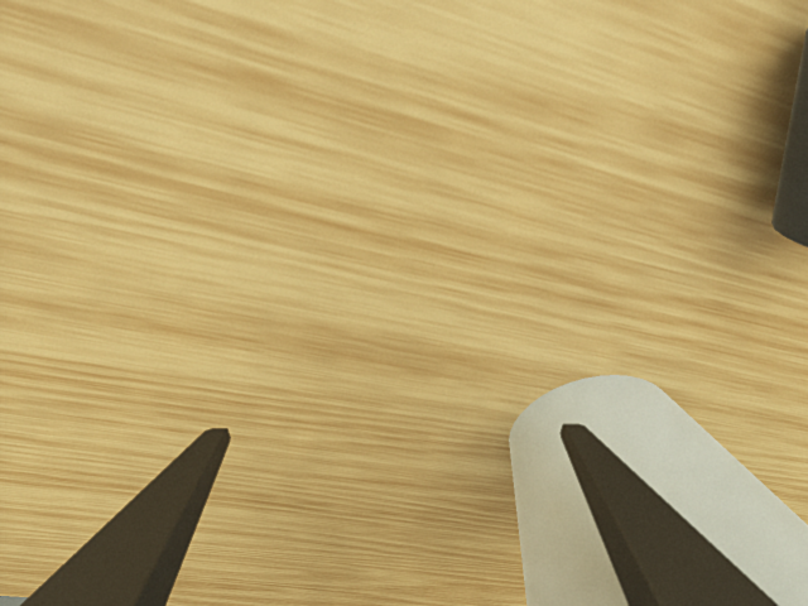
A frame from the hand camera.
**Question:** Within 51 millimeters, is the end effector aimed at the point at (251,114)?
**Answer:** nope

**Question:** To point the jaws dead-on at the cup at pixel (668,466), how much should they move horizontally and vertically in the gripper frame in millimeters?
**Answer:** 71 millimeters right, 17 millimeters down

**Question:** How far away from the viewer does the cup at pixel (668,466) sit in millimeters?
**Answer:** ~103 millimeters

**Question:** If we only count the gripper's forward direction, how far is the point at (251,114) from the fingertips in millimeters?
**Answer:** ~35 millimeters

**Question:** What's the spacing between the jaw tips and the point at (614,212) in millimeters?
**Answer:** ~80 millimeters

**Question:** Which way to the point at (573,365) from the tool tip, left or right?
**Answer:** right

